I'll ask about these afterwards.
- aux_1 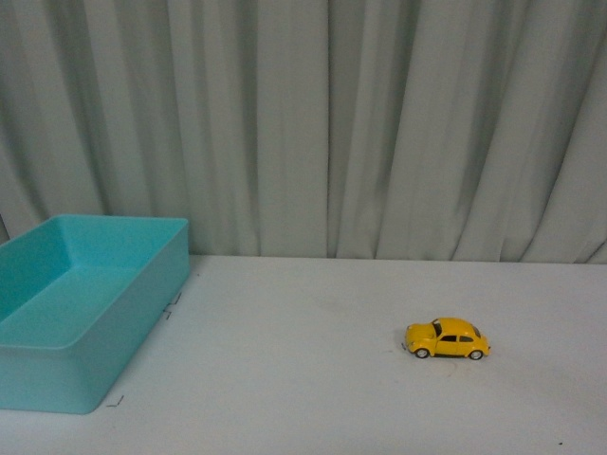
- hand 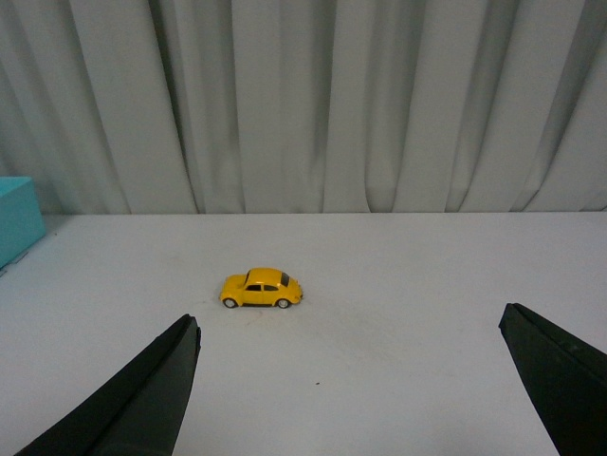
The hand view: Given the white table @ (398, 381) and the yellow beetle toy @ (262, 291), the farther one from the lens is the yellow beetle toy.
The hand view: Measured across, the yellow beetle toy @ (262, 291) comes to 46 mm.
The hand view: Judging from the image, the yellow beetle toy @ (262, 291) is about 98 mm long.
